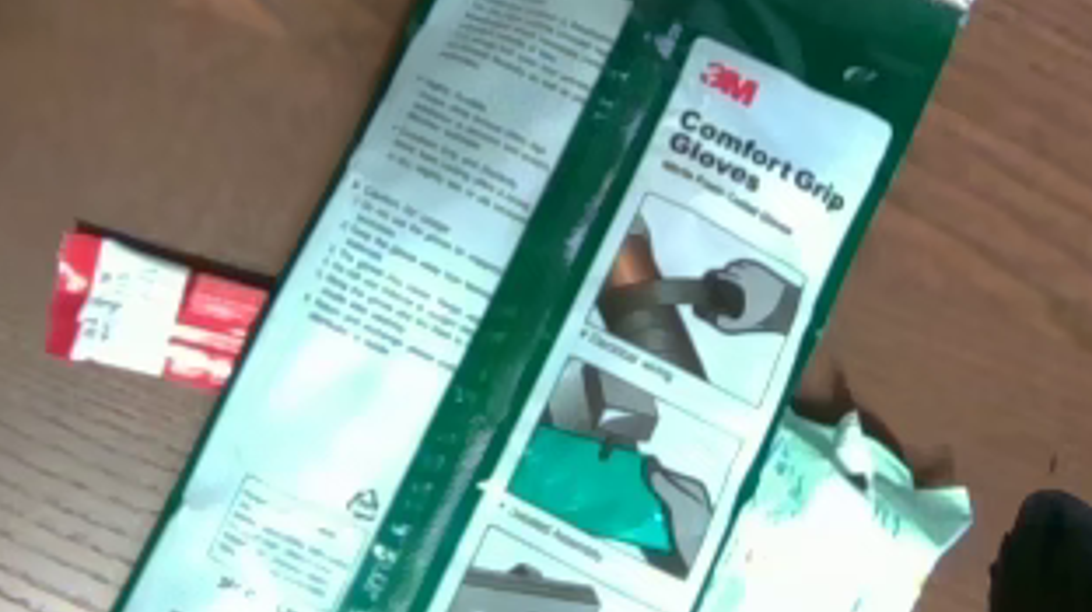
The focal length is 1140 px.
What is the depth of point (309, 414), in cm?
29.1
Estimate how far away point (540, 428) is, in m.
0.290
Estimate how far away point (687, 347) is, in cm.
29.3
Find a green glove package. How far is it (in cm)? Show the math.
Location: (414, 589)
Opposite edges: (285, 278), (746, 508)
Size in the image = √((746 − 285)² + (508 − 278)²) = 515 px
Actual size ≈ 13.2 cm
Distance from the camera = focal length × actual size ÷ size in the image = 1140 × 13.2 ÷ 515 = 29.2 cm
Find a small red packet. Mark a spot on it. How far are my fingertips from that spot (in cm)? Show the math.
Where the fingertips would meet: at (463, 555), depth ≈ 9.5 cm
Small red packet: at (159, 309), depth ≈ 30.4 cm
Forward = object depth − fingertip depth = 30.4 − 9.5 = 20.9 cm
Right of the fingertips ≈ -8.3 cm
Down from the fingertips ≈ 0.8 cm
Distance = √(forward² + right² + down²) = √(20.9² + (-8.3)² + 0.8²) = 22.5 cm
